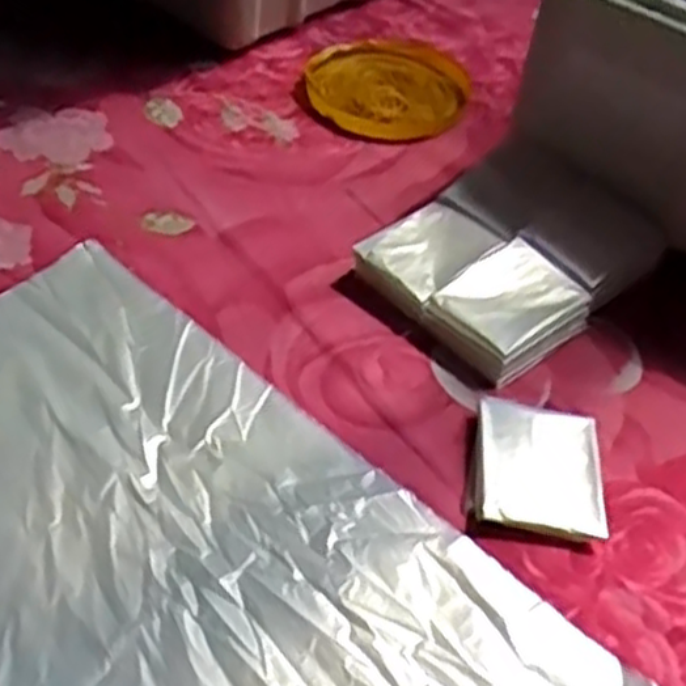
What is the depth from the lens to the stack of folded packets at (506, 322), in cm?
60.5
